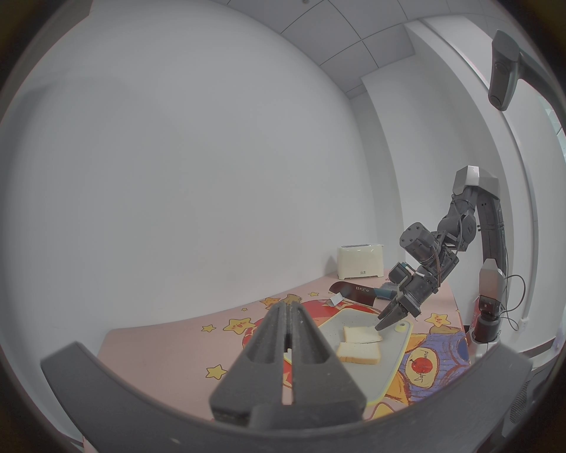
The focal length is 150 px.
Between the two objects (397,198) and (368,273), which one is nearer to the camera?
(368,273)

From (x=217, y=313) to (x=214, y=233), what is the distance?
9.78 inches

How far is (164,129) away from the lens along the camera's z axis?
0.355m

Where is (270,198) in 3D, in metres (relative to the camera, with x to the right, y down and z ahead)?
(-0.052, -0.108, 0.607)

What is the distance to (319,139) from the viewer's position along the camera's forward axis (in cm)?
92.2

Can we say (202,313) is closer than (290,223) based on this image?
Yes

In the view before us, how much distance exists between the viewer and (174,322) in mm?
327

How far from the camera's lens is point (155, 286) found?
0.319 metres

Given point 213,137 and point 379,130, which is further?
point 379,130

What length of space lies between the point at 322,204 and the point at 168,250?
742mm

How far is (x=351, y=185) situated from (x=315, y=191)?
1.708 ft

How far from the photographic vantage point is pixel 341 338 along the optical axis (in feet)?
0.874

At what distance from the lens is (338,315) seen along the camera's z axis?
1.211 feet

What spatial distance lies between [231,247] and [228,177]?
238 millimetres

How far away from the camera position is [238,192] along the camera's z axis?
20.35 inches

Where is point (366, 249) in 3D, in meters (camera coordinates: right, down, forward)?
(0.400, 0.112, 0.681)

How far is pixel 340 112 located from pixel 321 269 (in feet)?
5.231

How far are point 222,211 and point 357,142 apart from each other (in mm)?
1682

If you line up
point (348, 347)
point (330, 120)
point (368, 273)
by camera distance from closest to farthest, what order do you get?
point (348, 347) → point (368, 273) → point (330, 120)

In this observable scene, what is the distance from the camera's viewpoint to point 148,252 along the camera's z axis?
0.320 m

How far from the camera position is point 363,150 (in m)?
1.574

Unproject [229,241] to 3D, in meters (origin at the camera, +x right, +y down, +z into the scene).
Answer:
(-0.174, 0.051, 0.479)

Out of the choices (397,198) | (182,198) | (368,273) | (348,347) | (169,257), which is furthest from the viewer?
(397,198)
